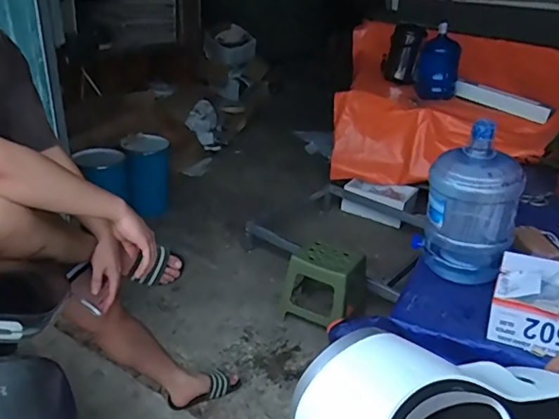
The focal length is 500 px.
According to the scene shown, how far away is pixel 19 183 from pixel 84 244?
28.6 centimetres

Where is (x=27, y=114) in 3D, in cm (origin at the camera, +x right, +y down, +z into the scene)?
(-56.7, -21.3, 113.7)

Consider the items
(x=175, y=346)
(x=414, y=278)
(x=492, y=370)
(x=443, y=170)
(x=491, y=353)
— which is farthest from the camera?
(x=175, y=346)

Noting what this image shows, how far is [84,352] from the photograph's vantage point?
6.491 ft

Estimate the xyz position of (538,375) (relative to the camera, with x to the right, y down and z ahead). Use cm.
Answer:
(27.9, 17.9, 54.4)

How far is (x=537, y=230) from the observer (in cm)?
170.4

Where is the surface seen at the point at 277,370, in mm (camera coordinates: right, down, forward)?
(-8, 594, 1866)

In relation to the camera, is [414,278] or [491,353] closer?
[491,353]

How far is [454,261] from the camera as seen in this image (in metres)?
1.53

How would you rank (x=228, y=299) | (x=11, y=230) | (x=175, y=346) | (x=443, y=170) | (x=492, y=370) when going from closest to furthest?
(x=492, y=370), (x=11, y=230), (x=443, y=170), (x=175, y=346), (x=228, y=299)

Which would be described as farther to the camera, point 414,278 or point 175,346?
point 175,346

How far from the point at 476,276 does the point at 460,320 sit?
173 mm

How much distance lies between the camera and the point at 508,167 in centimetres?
140.6

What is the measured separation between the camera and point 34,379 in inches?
34.78

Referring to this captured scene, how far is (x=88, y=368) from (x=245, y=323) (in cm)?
62.9

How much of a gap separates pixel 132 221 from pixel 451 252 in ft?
3.19

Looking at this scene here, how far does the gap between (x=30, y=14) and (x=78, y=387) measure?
127.7 cm

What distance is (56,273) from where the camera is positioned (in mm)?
968

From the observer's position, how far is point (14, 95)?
1.12 metres

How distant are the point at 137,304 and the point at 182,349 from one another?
0.34 m

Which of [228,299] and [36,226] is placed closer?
[36,226]

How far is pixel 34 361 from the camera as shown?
34.04 inches

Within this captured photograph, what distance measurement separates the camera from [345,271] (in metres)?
2.02
